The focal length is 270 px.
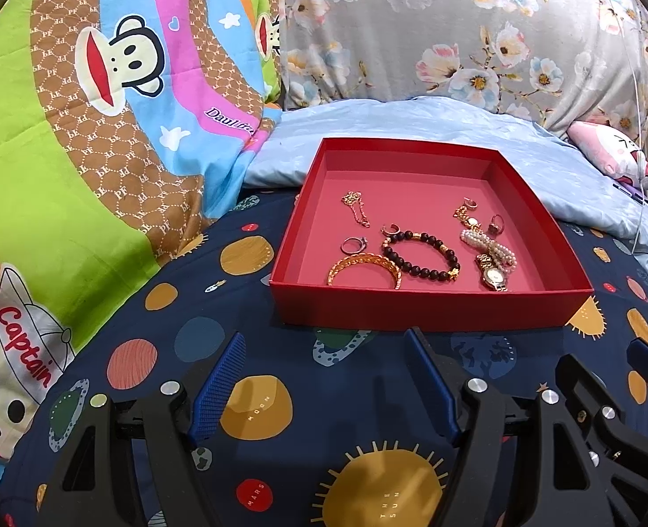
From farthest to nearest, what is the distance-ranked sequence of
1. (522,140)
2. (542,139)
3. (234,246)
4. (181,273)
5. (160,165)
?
1. (542,139)
2. (522,140)
3. (160,165)
4. (234,246)
5. (181,273)

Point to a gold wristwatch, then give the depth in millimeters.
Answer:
(492, 278), 201 millimeters

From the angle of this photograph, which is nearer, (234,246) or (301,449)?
(301,449)

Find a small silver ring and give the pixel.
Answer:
(351,244)

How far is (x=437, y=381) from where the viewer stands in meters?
0.07

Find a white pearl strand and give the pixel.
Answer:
(490, 246)

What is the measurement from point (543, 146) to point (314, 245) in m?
0.96

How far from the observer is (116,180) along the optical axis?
0.24m

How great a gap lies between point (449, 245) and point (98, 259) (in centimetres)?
33.4

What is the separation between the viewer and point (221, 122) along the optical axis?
0.45 metres

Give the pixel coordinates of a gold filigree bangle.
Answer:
[363,266]

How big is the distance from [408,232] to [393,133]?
0.39 meters

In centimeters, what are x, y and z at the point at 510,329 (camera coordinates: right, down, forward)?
(14.0, 5.0, 16.5)

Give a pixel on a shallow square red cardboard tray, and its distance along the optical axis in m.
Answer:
(428, 309), 0.157 m

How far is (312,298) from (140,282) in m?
0.20

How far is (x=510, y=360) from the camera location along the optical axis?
0.487 feet

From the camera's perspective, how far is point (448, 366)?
0.08 m

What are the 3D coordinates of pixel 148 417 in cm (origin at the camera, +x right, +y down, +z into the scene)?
(-4.7, 4.1, 5.3)

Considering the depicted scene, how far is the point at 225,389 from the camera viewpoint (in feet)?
0.28

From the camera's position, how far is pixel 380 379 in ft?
0.50

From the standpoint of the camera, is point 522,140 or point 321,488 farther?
point 522,140

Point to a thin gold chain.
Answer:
(357, 206)

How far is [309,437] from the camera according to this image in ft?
0.42
